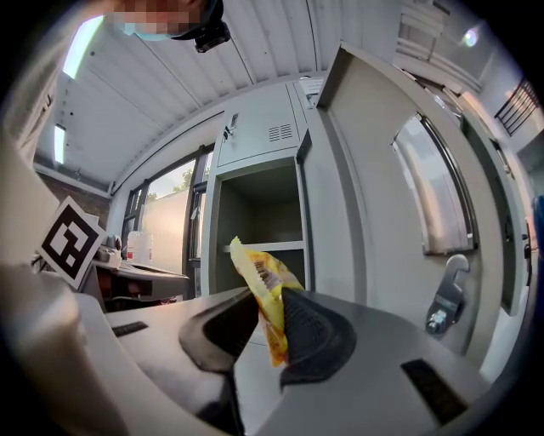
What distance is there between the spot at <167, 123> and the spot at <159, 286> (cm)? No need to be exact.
231

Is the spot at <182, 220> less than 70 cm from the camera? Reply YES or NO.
NO.

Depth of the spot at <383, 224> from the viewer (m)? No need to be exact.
0.08

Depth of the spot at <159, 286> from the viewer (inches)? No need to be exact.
4

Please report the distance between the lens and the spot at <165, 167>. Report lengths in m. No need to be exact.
1.84

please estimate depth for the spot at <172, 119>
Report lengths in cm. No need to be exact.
124

